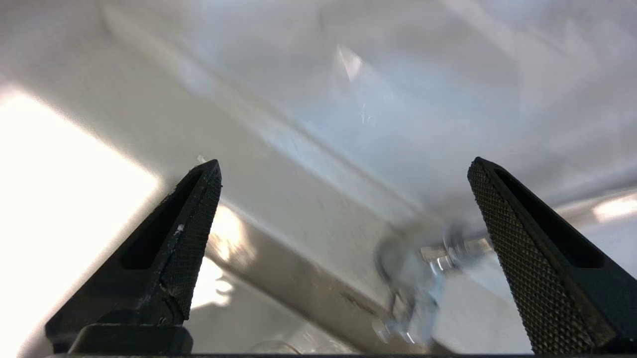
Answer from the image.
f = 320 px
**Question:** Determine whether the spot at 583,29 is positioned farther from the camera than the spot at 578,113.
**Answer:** No

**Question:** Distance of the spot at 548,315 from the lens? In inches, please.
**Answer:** 2.9 inches

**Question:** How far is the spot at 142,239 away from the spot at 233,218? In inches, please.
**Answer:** 10.9 inches

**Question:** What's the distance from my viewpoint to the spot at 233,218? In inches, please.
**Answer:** 13.9 inches

